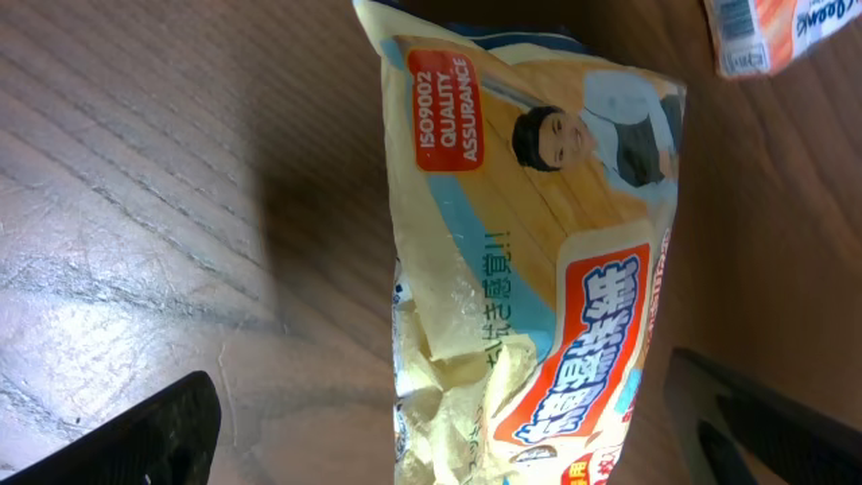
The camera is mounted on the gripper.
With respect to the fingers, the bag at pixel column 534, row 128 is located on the right.
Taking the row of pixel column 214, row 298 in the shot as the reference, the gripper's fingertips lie below it.
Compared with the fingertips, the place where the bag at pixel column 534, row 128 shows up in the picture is higher.
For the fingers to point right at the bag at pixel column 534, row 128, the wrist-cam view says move up.
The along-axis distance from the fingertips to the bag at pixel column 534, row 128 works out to 4.0 cm.
